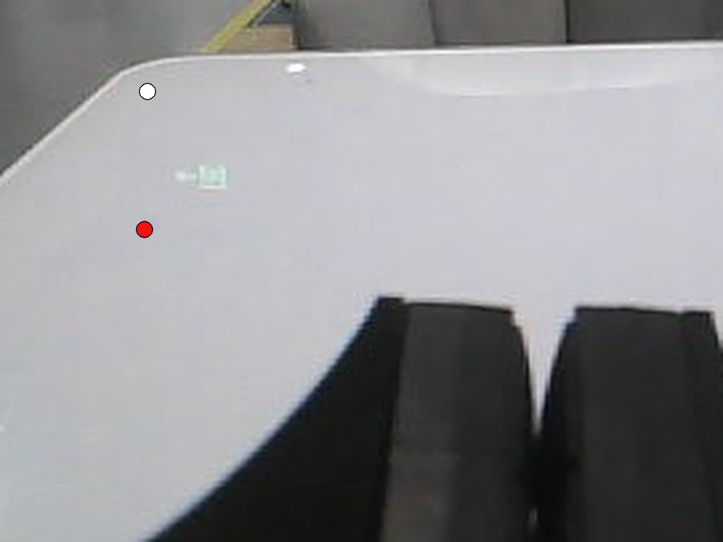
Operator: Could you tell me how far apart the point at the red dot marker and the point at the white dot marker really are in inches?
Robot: Between the point at the red dot marker and the point at the white dot marker, the distance is 9.5 in.
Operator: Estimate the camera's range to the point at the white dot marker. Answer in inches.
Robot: The point at the white dot marker lies at roughly 35.6 in from the camera.
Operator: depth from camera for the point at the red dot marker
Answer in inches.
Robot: The picture puts the point at the red dot marker at a depth of 27.1 in.
